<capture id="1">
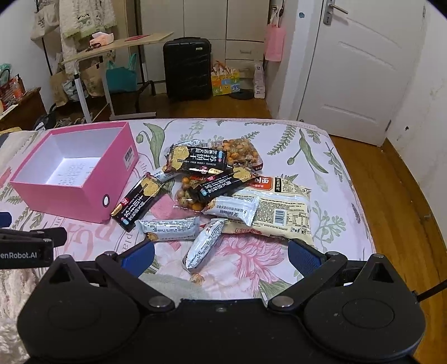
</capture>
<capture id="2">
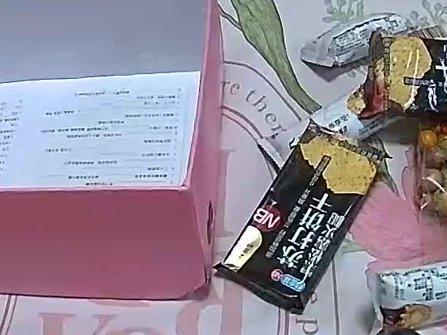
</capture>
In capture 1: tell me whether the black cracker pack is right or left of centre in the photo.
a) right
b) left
b
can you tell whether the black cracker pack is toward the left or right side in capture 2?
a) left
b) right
b
